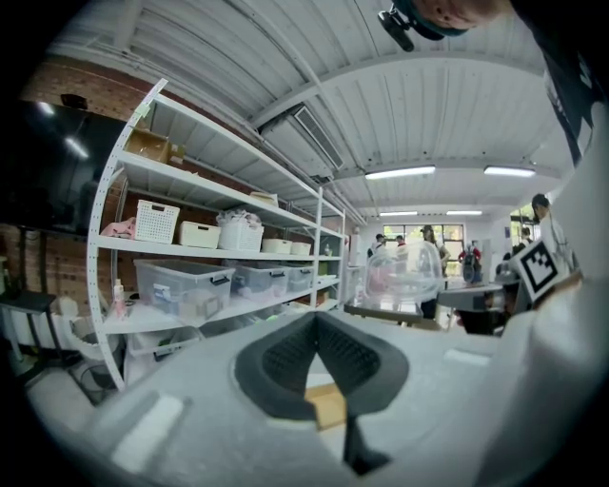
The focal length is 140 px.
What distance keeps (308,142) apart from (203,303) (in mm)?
2132

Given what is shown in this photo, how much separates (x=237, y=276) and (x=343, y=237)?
1.98m

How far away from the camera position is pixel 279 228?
2086 mm

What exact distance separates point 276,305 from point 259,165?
1.47 metres

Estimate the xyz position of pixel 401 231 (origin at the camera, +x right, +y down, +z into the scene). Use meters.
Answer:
(3.365, -0.371, 4.805)

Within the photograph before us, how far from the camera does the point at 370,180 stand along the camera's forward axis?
118.43 inches

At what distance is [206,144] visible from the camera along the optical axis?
87.1cm

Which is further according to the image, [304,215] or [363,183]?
[363,183]

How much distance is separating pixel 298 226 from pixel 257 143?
1.31 metres

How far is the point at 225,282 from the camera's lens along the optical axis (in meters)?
0.77

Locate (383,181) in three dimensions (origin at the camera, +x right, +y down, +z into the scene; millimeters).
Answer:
(1708, -1404, 2977)

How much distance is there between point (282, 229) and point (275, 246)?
0.79m

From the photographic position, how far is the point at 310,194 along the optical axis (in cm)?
184.9

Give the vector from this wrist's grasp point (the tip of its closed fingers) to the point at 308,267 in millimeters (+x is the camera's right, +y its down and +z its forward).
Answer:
(-23, 244, 1500)

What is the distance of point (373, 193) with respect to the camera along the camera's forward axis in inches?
142.38

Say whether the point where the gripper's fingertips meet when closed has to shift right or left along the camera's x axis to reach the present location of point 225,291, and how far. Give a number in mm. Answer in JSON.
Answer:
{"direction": "left", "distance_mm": 576}

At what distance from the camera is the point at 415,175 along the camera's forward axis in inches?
99.32

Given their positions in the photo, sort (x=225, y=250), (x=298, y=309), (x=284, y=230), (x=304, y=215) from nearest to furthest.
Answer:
(x=225, y=250)
(x=298, y=309)
(x=284, y=230)
(x=304, y=215)

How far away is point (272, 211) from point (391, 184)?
311.8 centimetres

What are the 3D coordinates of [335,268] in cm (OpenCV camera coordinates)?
(47.1, 50.6, 262.4)

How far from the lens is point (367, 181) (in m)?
2.98

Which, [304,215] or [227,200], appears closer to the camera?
[227,200]

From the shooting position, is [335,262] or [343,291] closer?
[335,262]

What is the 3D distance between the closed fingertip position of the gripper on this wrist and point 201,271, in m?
1.05

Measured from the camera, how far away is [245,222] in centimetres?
99.1

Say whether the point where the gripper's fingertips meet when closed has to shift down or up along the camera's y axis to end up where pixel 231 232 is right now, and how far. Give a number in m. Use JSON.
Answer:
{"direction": "up", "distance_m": 0.120}

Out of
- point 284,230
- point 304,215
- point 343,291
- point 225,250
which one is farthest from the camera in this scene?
point 343,291
